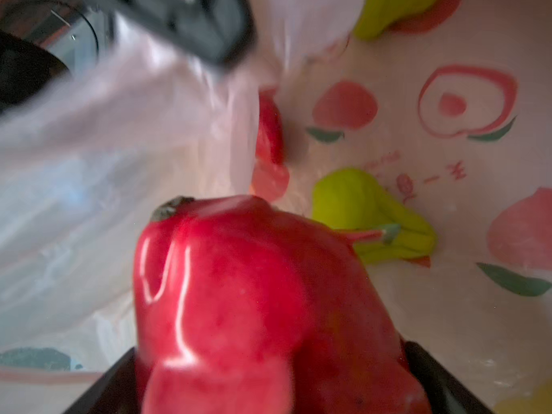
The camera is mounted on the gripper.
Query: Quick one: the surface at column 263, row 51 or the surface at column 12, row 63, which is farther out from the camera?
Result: the surface at column 12, row 63
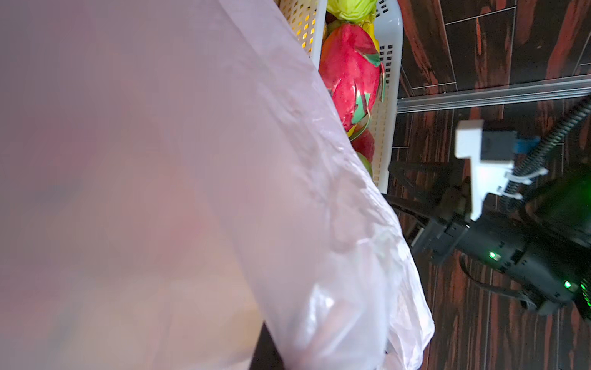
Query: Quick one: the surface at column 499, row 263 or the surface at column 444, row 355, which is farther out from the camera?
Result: the surface at column 444, row 355
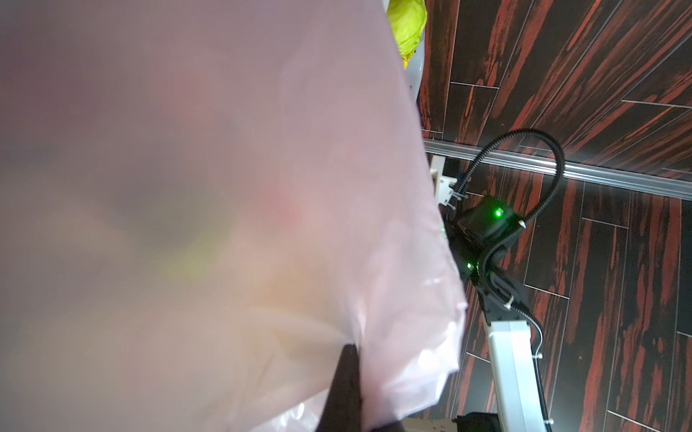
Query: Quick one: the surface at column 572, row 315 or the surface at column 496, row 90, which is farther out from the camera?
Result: the surface at column 572, row 315
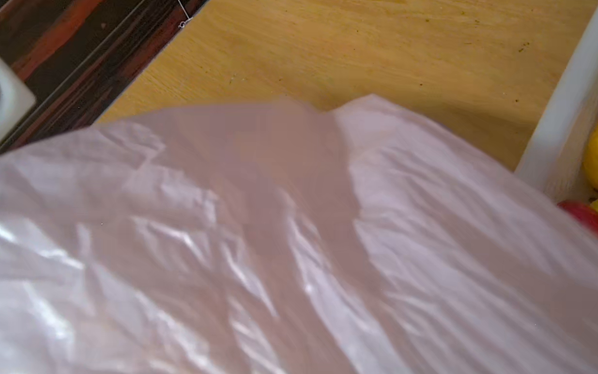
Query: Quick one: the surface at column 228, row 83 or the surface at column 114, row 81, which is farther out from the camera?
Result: the surface at column 114, row 81
